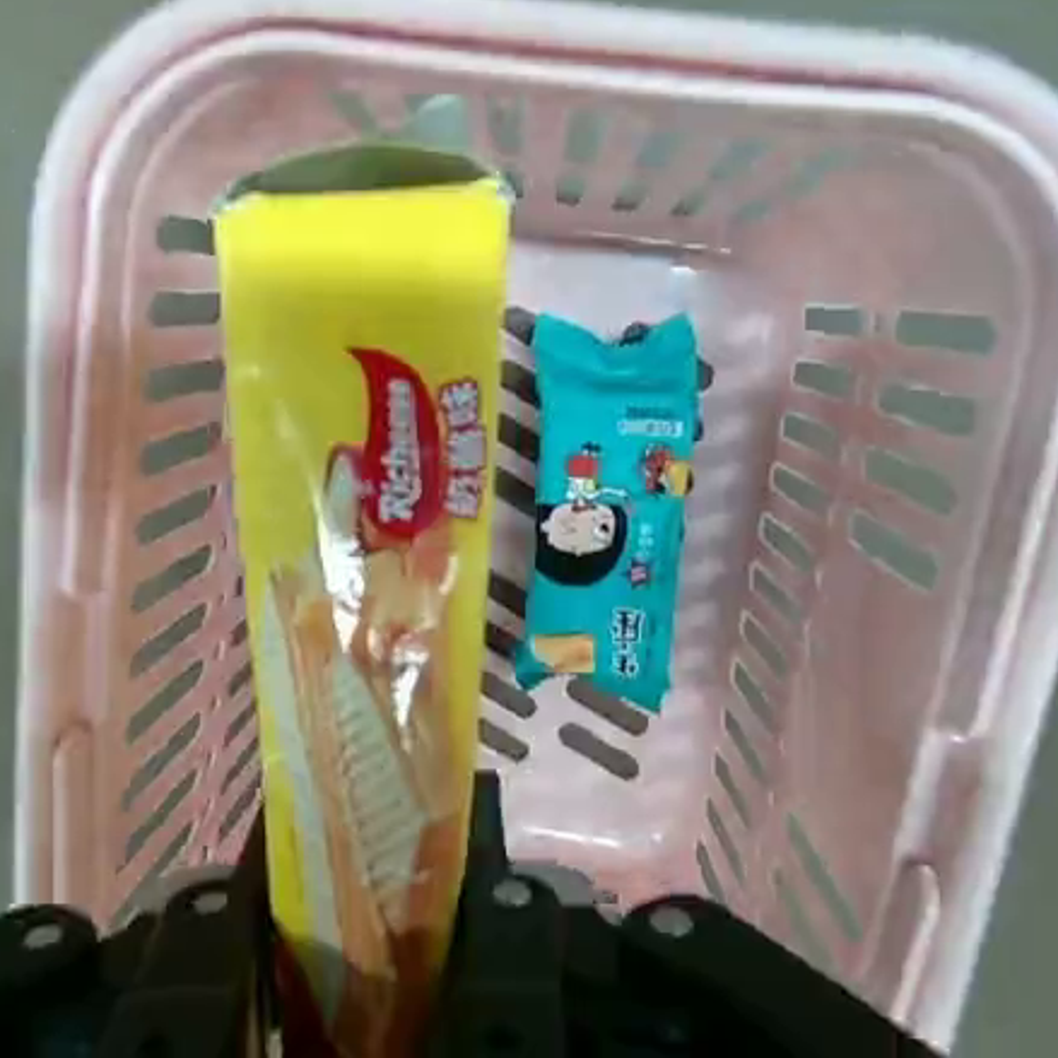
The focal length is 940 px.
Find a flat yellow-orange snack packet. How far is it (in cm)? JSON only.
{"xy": [360, 625], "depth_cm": 9.9}
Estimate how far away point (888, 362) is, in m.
0.23
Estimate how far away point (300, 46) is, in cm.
16.3
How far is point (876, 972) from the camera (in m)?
0.20
